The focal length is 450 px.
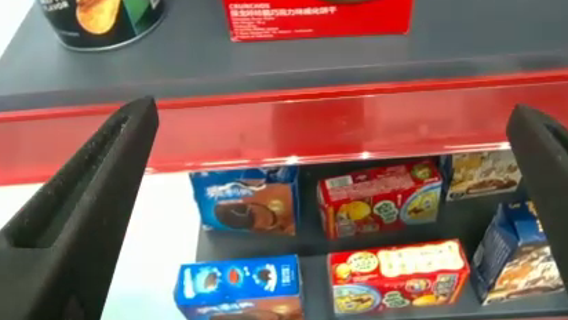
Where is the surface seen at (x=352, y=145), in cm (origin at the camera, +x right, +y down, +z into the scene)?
(3.4, -0.7, 22.7)

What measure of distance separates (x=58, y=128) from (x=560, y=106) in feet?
0.80

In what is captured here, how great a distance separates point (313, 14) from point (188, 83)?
69mm

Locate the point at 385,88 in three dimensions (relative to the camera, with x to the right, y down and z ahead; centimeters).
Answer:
(4.8, -3.3, 21.0)

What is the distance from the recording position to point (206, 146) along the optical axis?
0.23 m

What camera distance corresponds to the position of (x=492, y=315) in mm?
490

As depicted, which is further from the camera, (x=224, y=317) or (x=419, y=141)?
(x=224, y=317)

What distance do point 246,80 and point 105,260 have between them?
0.440 ft

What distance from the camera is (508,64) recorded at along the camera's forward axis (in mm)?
212

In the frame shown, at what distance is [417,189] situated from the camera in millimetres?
501

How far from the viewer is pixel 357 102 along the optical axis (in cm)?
21.3

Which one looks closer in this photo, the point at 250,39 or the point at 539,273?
the point at 250,39

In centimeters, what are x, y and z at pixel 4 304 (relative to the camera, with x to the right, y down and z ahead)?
(-4.3, 2.2, 7.0)

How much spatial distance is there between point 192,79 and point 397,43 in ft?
0.34

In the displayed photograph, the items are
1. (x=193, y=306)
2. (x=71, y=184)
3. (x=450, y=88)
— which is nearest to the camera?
(x=71, y=184)

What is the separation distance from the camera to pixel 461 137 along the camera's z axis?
0.733 feet

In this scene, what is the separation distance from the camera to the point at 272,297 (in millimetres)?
443

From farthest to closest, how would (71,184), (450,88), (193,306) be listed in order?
(193,306) > (450,88) > (71,184)

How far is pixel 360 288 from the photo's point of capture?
0.46m

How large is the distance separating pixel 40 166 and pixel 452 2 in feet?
0.76

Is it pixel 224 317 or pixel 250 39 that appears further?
pixel 224 317

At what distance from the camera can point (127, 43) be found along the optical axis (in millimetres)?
233

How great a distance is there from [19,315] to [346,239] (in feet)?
1.63
